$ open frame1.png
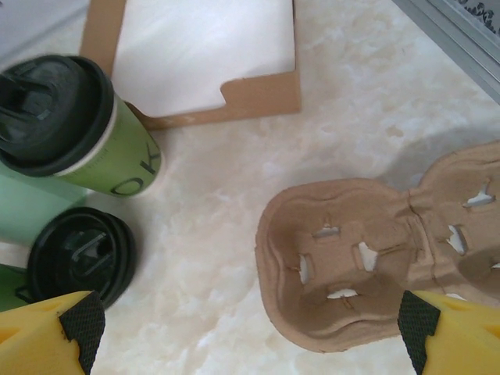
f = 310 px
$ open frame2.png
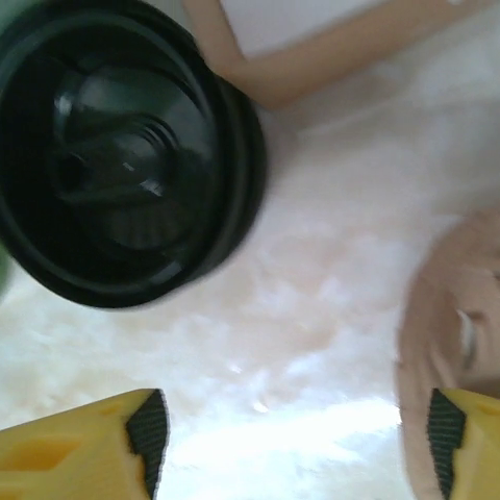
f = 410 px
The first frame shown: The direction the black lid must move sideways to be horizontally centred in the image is right.
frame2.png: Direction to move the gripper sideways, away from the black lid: right.
